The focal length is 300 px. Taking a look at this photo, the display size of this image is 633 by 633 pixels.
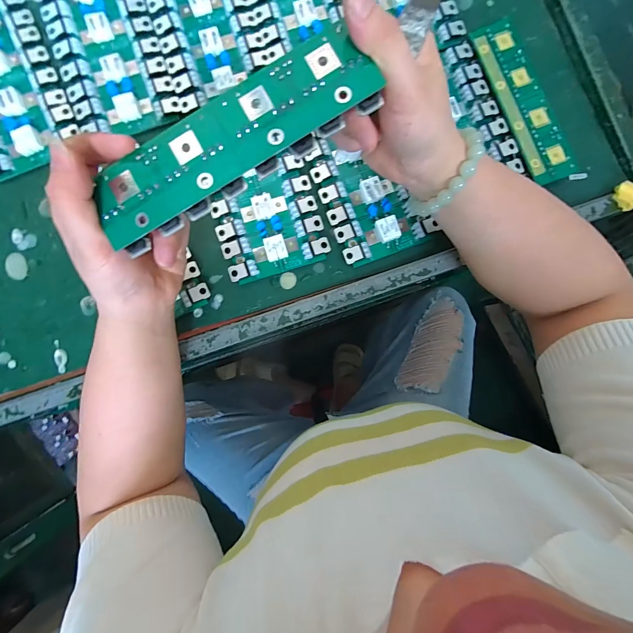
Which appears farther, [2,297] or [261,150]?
[2,297]

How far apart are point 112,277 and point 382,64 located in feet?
0.672

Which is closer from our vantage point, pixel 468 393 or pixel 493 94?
pixel 493 94

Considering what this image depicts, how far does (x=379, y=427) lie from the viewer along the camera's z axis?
29.5 centimetres

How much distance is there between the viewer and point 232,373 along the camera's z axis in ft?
3.373

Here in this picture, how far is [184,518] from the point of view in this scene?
0.267 m

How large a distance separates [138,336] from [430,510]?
245 mm

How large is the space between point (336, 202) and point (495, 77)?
0.217 m

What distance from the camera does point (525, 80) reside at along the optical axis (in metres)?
0.316

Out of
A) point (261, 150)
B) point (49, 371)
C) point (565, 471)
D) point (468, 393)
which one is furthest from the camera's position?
point (468, 393)

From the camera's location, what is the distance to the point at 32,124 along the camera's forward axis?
315mm

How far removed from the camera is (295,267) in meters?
0.310

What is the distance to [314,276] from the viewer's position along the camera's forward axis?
313 millimetres

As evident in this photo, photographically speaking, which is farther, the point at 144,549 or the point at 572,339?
the point at 572,339

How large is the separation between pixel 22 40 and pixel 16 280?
0.250 m

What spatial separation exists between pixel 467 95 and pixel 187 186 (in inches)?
12.46

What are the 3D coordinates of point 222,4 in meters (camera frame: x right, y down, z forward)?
(-0.101, -0.335, 0.324)

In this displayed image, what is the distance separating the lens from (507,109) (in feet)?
1.034

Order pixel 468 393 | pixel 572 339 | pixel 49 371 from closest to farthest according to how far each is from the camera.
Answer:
pixel 572 339 < pixel 49 371 < pixel 468 393

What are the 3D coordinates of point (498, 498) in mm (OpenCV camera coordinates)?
(119, 119, 199)

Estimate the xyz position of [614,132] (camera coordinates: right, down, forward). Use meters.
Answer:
(0.313, -0.194, 0.313)

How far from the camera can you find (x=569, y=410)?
0.247 meters

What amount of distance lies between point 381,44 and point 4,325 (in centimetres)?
41.3
